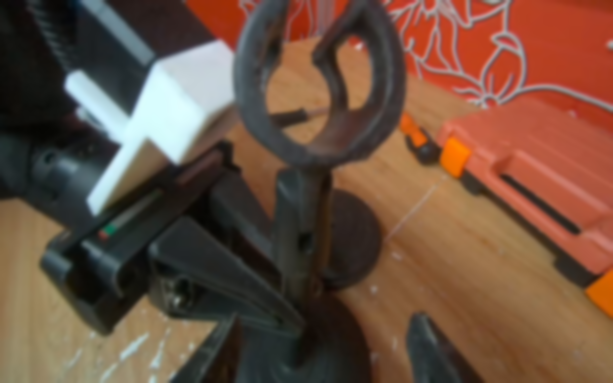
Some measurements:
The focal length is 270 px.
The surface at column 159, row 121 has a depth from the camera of 3.5 inches.
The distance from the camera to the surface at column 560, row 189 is 10.4 inches.
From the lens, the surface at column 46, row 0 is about 3.4 inches away.
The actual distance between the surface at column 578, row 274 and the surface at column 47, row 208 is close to 15.7 inches.
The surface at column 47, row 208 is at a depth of 6.0 inches.
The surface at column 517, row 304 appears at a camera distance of 9.4 inches.
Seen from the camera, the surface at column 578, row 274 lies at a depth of 9.4 inches.
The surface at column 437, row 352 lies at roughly 3.1 inches from the camera.
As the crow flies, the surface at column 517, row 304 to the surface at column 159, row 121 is 11.9 inches.
